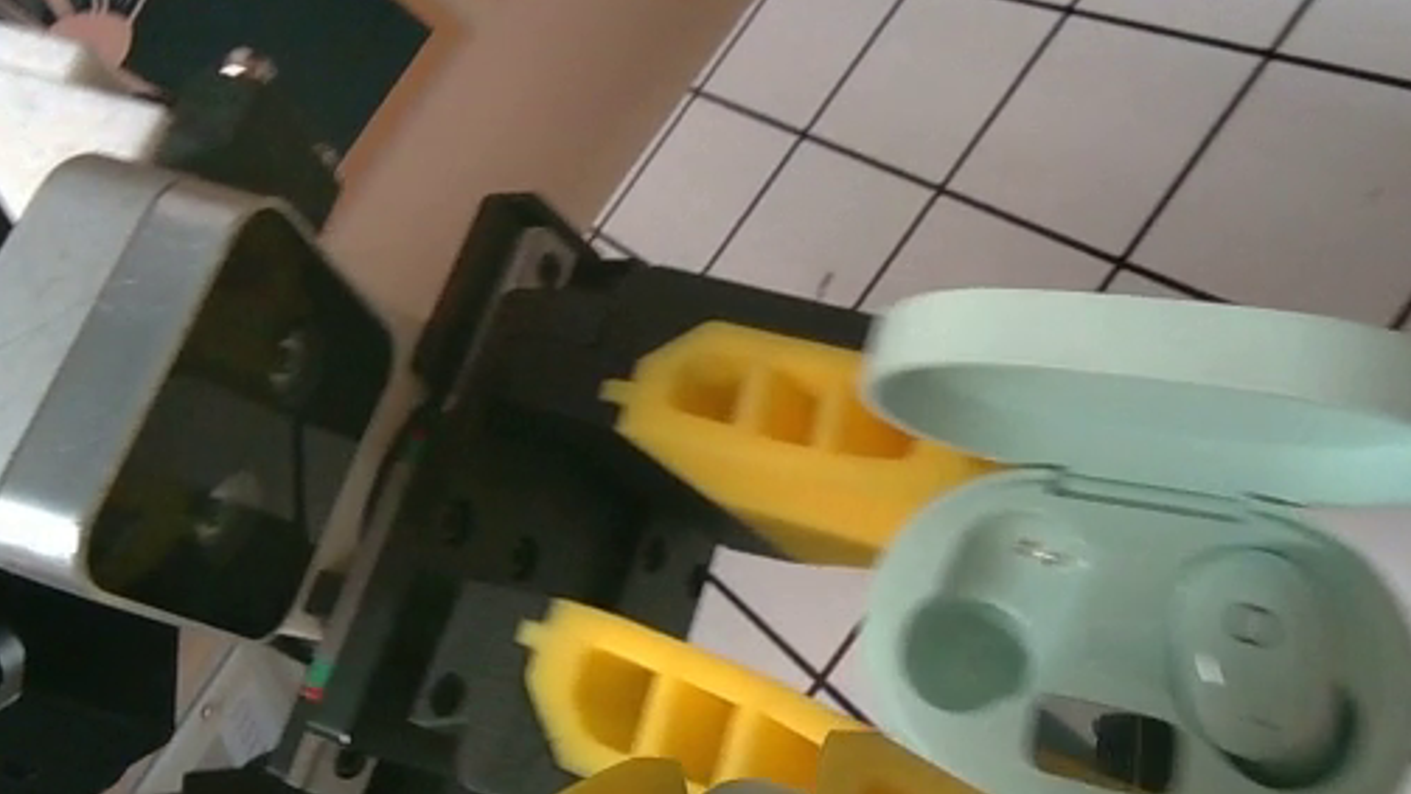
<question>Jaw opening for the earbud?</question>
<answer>Roughly 15 millimeters</answer>
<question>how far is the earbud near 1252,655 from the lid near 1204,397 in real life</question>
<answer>Roughly 34 millimeters</answer>
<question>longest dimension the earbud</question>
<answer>Roughly 24 millimeters</answer>
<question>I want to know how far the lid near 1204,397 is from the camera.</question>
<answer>Roughly 95 millimeters</answer>
